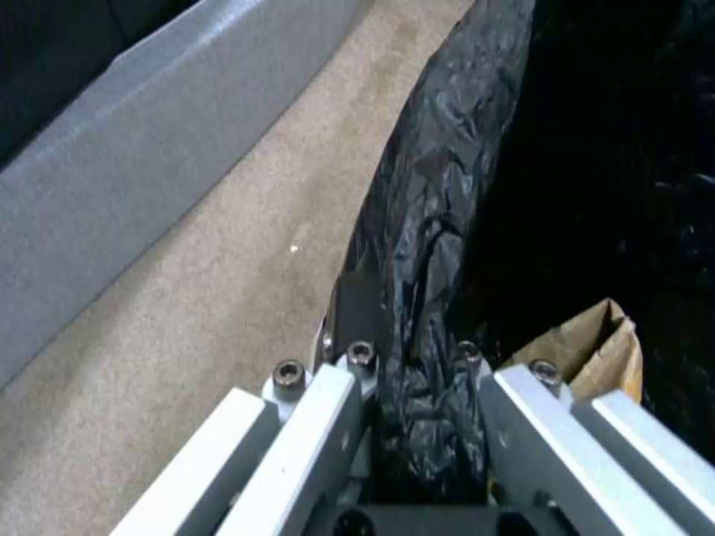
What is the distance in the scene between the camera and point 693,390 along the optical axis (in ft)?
0.660

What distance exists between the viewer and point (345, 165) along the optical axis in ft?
1.949

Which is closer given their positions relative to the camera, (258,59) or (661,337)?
(661,337)

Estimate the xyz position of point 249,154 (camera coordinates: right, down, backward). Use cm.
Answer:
(-17.8, -13.8, -59.8)

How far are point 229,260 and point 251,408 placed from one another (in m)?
0.463

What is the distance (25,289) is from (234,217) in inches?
9.75

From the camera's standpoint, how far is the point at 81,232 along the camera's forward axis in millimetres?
420

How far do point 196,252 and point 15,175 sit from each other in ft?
0.677

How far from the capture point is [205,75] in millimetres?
463

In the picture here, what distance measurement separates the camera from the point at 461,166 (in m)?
0.112

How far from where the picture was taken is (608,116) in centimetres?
19.3

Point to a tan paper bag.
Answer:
[596, 347]

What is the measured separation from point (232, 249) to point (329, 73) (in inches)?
12.94

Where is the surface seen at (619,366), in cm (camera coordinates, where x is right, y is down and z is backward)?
(14.6, 4.2, -20.1)

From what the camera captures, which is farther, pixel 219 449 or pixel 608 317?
pixel 608 317

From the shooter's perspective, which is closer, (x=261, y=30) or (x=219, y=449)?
(x=219, y=449)

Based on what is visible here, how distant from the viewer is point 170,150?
469 millimetres

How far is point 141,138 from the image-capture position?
429 mm
